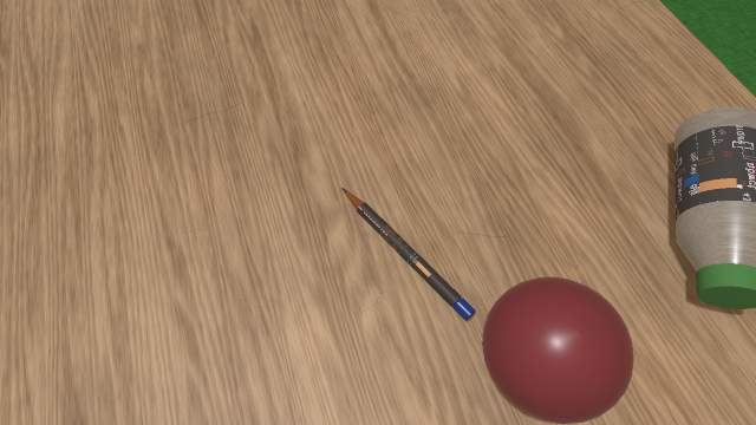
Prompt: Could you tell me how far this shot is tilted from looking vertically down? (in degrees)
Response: 27°

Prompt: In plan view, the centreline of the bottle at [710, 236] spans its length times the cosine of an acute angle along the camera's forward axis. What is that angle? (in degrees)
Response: 17°

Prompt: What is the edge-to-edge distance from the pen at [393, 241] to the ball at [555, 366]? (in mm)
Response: 13 mm

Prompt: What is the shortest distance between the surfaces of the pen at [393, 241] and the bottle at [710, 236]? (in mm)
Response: 119 mm

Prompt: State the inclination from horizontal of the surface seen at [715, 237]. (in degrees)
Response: 56°

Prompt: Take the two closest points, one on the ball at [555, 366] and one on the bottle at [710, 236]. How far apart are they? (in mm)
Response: 61 mm

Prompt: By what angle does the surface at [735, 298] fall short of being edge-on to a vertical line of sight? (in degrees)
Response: 0°

